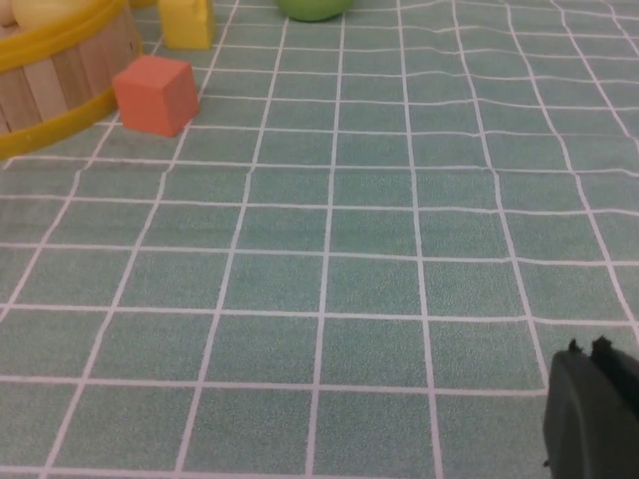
Question: Taking depth into account, what's the distance between the basket located at column 11, row 100 and point column 530, row 279?
Answer: 31.7 cm

Question: How far off is the basket located at column 11, row 100 from whoever took this picture?
Answer: 37.6 cm

Question: What's the depth of point column 200, row 33 in this frame?
Answer: 49.7 cm

Question: Which is farther from the spot the photo was taken from, point column 319, row 125 or point column 445, row 286?
Answer: point column 319, row 125

